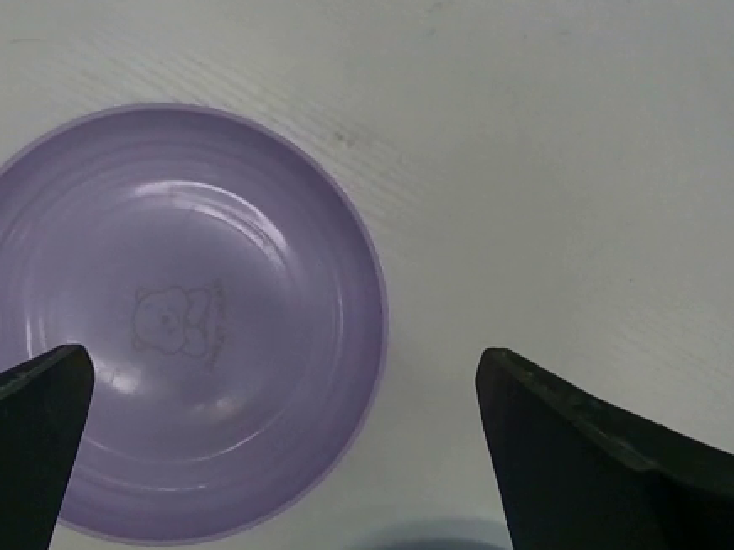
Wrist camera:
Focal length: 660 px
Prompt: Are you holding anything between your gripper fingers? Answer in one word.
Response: No

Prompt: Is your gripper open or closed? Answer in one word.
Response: Open

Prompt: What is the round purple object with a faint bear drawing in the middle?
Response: It is a shallow purple plate.

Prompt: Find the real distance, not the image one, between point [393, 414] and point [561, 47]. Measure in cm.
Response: 20 cm

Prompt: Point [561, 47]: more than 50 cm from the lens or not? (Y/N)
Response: N

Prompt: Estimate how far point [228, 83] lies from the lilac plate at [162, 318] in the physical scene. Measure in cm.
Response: 12 cm

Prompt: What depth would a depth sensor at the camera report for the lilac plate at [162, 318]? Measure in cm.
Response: 30 cm

